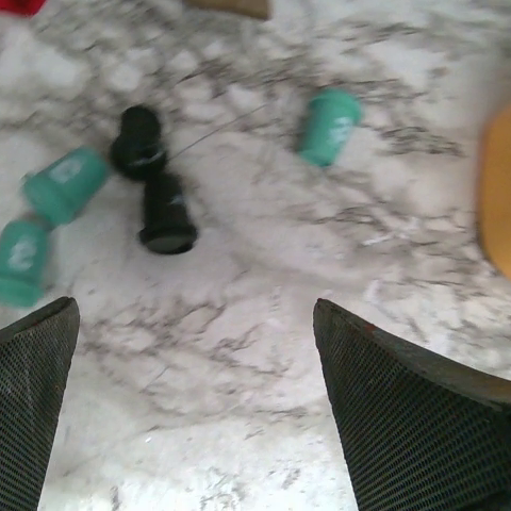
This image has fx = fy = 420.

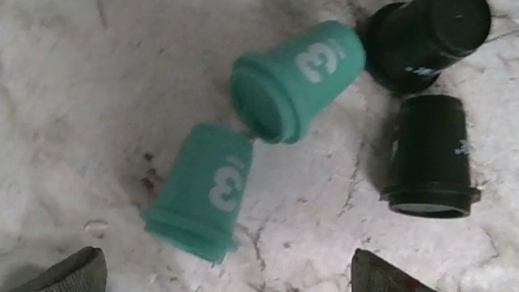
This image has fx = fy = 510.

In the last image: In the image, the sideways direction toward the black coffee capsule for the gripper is right.
